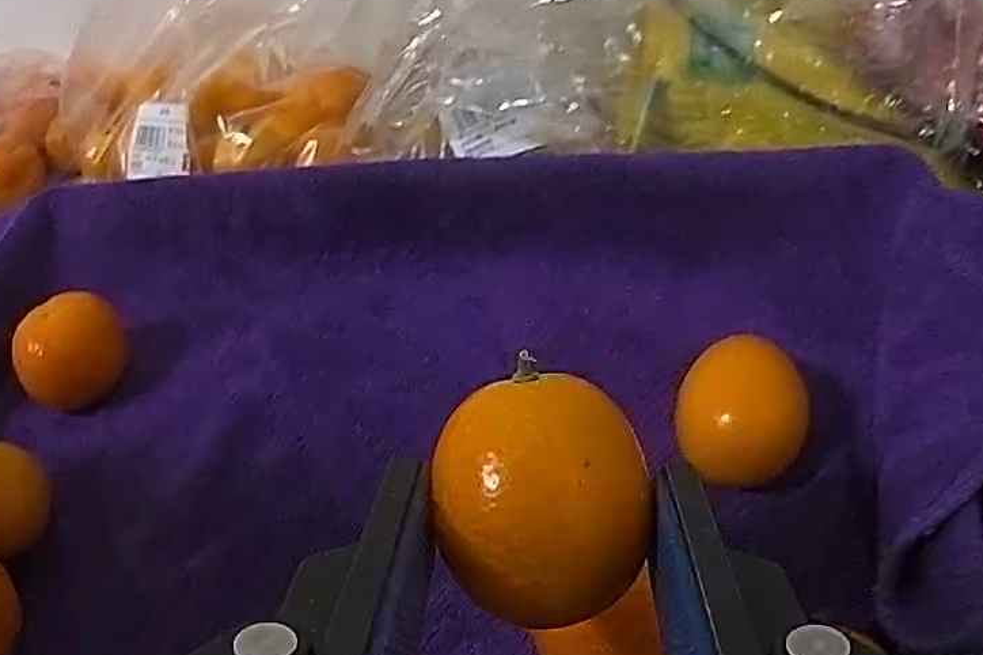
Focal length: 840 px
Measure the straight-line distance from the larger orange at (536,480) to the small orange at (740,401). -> Roughly 0.093 m.
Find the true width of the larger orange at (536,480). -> Roughly 0.031 m.
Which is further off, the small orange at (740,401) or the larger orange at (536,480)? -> The small orange.
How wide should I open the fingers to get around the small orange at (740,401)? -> Roughly 0.031 m.
